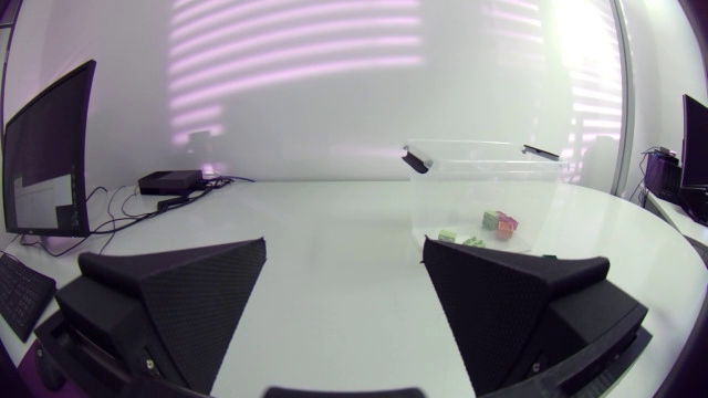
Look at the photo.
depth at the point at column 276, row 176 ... 82.8 cm
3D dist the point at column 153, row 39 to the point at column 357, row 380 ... 120.2 cm
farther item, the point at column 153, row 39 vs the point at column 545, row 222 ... the point at column 153, row 39
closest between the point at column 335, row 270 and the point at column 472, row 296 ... the point at column 472, row 296
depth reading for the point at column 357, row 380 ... 19.1 cm
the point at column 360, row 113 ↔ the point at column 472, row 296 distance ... 73.7 cm
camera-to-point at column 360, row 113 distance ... 75.8 cm
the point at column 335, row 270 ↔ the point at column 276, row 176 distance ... 52.5 cm
